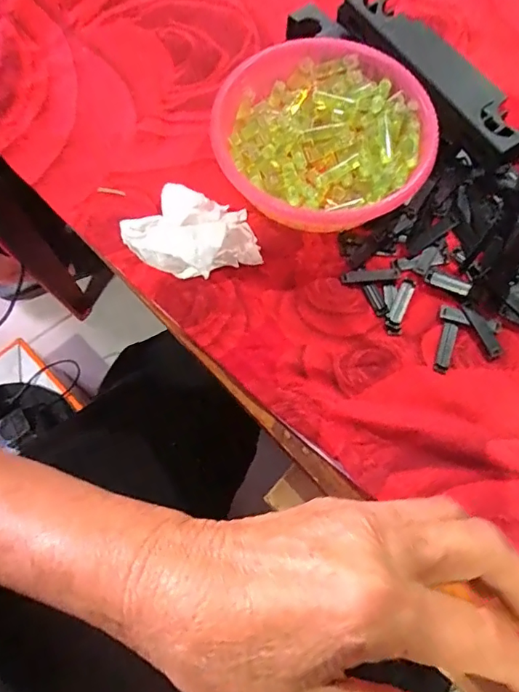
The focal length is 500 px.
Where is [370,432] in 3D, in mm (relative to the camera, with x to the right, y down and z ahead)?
(78, 61, 354)

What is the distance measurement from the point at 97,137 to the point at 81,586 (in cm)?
37.9

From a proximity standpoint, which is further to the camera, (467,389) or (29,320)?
(29,320)

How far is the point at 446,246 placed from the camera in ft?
1.32

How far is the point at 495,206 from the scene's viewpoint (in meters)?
0.41

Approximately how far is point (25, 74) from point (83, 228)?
0.520 feet

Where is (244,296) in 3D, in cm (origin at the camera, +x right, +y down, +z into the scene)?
(-1.1, -3.8, 38.6)

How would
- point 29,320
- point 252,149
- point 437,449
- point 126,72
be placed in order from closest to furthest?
1. point 437,449
2. point 252,149
3. point 126,72
4. point 29,320

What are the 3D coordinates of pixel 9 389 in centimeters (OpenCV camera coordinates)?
(-36.1, 6.2, 72.5)

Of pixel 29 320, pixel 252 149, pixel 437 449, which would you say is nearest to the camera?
pixel 437 449

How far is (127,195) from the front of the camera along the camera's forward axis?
41.3cm

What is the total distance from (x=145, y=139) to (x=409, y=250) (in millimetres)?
242

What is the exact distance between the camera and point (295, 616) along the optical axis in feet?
0.54

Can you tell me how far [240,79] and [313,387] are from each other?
25.3cm

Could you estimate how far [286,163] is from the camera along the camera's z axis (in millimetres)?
399

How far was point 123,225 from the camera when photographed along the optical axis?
0.34 meters

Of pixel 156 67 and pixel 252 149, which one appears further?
pixel 156 67

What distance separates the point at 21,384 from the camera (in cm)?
72.2

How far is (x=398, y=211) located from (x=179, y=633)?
33.8 cm

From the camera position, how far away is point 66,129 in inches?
17.20

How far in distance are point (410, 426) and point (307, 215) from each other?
0.549 ft

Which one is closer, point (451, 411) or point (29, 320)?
point (451, 411)

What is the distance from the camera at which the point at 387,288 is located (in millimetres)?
391
